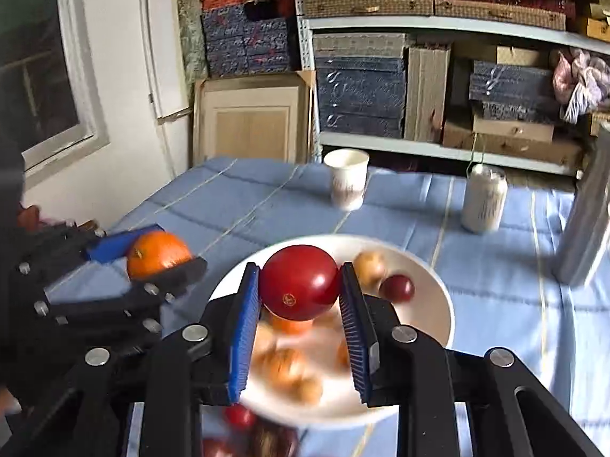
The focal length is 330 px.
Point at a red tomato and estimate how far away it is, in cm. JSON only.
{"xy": [299, 288], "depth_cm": 11.1}
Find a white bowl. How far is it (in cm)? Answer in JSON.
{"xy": [433, 301], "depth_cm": 31.9}
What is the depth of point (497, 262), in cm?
38.7
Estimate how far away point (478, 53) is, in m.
1.10
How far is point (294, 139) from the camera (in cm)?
141.2
